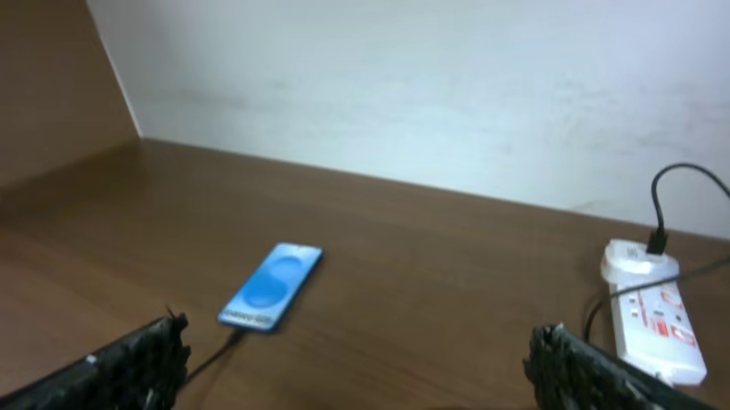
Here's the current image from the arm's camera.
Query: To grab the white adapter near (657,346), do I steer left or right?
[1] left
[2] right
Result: [2] right
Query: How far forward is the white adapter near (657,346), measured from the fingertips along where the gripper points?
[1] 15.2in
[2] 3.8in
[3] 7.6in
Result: [3] 7.6in
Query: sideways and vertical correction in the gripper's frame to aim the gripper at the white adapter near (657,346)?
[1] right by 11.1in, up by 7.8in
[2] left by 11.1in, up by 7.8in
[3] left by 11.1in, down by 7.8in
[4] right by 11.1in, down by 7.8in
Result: [4] right by 11.1in, down by 7.8in
